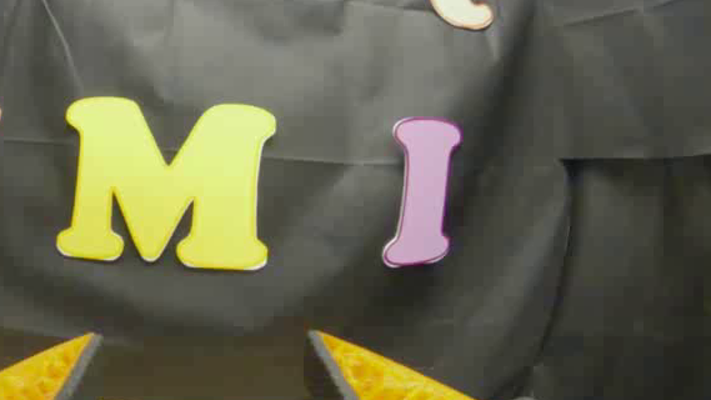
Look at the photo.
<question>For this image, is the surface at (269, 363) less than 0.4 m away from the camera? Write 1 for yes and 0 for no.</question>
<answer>0</answer>
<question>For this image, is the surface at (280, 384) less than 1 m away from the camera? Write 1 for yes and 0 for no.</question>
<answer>1</answer>
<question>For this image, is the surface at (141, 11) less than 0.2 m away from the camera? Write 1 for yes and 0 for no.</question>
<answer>0</answer>
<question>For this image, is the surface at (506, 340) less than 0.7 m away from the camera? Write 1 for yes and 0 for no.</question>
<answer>0</answer>
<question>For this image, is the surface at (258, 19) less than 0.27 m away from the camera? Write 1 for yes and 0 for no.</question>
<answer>0</answer>
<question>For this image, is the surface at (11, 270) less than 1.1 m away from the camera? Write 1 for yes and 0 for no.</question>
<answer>1</answer>
